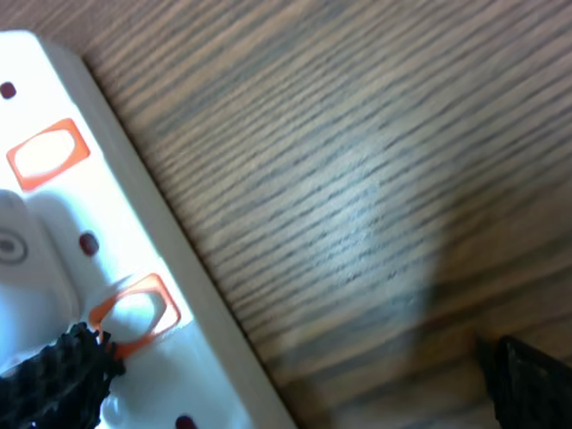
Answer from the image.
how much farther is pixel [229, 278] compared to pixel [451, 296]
Pixel [229, 278] is 2.1 cm farther back.
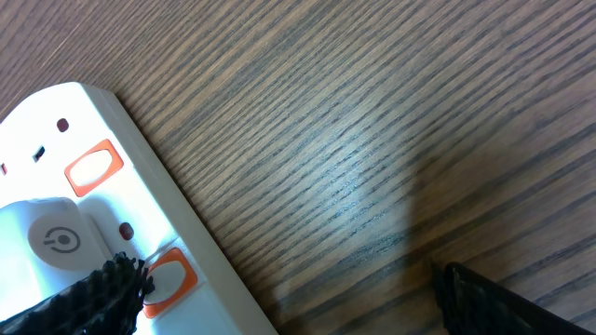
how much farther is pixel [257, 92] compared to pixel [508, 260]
Pixel [257, 92] is 3.0 cm farther back.
